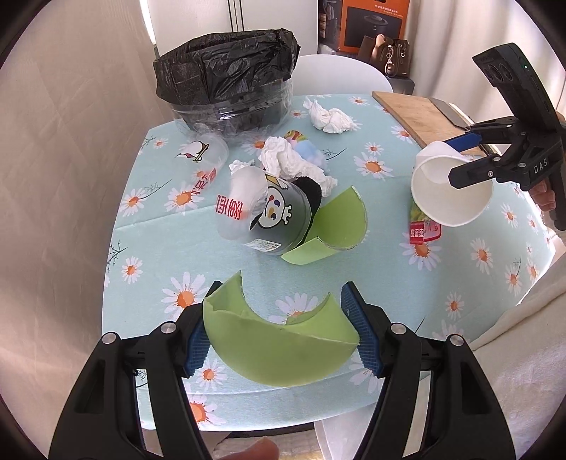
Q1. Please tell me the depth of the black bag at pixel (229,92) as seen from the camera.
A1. 0.239 metres

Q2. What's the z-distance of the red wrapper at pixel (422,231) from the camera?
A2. 0.249 metres

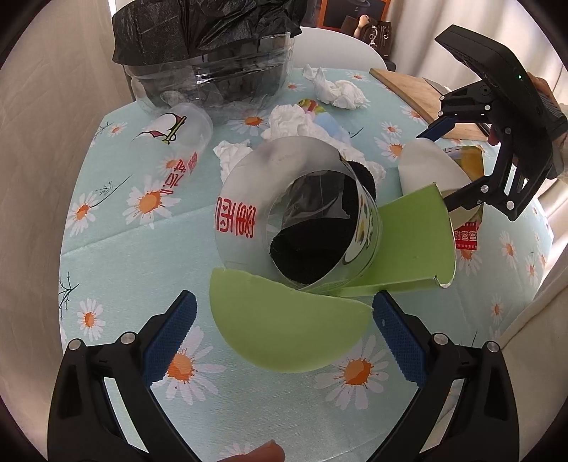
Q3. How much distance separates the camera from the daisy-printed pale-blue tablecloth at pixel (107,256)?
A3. 0.158 metres

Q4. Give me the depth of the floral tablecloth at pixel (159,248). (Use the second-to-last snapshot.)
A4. 0.264 metres

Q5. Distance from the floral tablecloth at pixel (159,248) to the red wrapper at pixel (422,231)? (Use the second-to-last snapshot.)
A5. 0.358 metres

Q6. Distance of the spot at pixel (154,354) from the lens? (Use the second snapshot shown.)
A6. 0.062 metres

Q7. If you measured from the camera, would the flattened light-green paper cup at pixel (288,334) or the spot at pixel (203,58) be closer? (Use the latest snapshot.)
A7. the flattened light-green paper cup at pixel (288,334)

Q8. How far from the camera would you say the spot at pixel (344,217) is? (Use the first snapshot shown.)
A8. 0.207 metres

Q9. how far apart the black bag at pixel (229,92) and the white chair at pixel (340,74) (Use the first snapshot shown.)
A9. 0.481 metres

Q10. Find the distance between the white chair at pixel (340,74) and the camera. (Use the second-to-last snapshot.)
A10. 0.527 metres

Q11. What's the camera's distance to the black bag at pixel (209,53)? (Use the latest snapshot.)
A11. 0.141 metres

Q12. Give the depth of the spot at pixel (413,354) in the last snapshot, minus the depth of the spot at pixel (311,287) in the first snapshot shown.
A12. -0.170 metres

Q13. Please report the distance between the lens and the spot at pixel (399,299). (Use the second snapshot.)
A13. 0.160 metres

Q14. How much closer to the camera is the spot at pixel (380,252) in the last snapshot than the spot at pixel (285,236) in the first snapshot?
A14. 0.056 metres

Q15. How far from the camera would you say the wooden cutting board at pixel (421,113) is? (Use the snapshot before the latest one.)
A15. 0.409 metres

